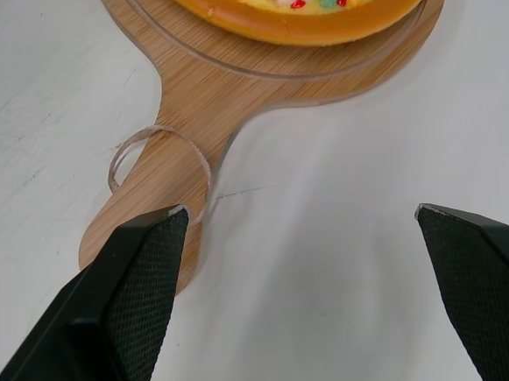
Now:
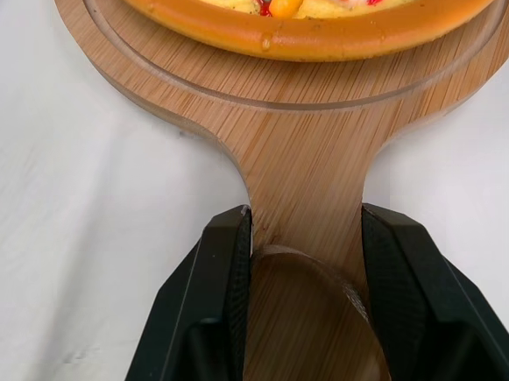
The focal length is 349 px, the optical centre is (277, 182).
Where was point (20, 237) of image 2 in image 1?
[97, 64]
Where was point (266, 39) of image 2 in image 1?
moved
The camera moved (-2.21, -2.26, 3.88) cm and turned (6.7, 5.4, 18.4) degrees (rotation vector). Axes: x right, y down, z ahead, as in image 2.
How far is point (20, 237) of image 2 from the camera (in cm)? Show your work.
Match in image 1: (97, 64)
Lens distortion: small
With the camera's turn undone = (97, 64) rotated by (-6.7, -5.4, -18.4) degrees = (35, 171)
Disparity in y = 171 - 237 = -66 px
Pixels from centre = 171 - 182 = -11 px
Depth = (focal length * move down - pixels from centre * move ahead) / disparity = (349 * (-2.26) - (-11) * 3.88) / (-66) = (-788.74 - (-42.68)) / (-66) = -746.06 / (-66) = 11.3 cm
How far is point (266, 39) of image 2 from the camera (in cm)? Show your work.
Match in image 1: it moved, so can't triangulate
Depth by eye: about 9.7 cm
